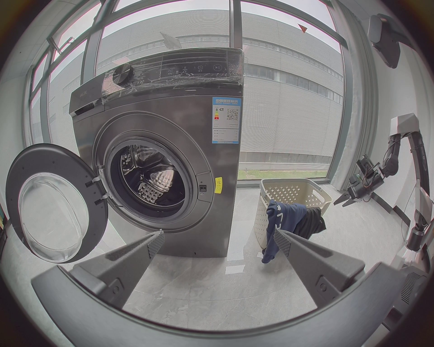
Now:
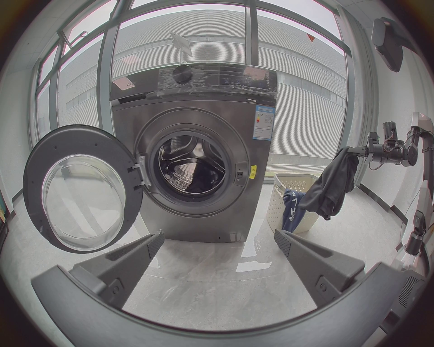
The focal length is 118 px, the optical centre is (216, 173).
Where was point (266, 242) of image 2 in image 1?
[251, 257]
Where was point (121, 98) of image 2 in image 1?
[78, 110]
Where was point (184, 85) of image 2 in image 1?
[124, 86]
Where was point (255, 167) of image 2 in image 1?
[220, 179]
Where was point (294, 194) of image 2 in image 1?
[280, 207]
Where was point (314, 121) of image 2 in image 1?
[310, 118]
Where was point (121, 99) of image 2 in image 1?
[78, 110]
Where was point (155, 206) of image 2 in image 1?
[124, 219]
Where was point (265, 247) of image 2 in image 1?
[249, 263]
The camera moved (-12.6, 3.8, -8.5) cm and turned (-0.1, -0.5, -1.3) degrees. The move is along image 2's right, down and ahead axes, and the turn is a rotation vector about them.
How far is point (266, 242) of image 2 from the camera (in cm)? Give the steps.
Same point in image 1: (251, 257)
Lens distortion: too large to triangulate
Depth ≈ 63.8 cm
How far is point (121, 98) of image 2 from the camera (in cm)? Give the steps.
Same point in image 1: (78, 110)
Lens distortion: too large to triangulate
Depth ≈ 29.5 cm
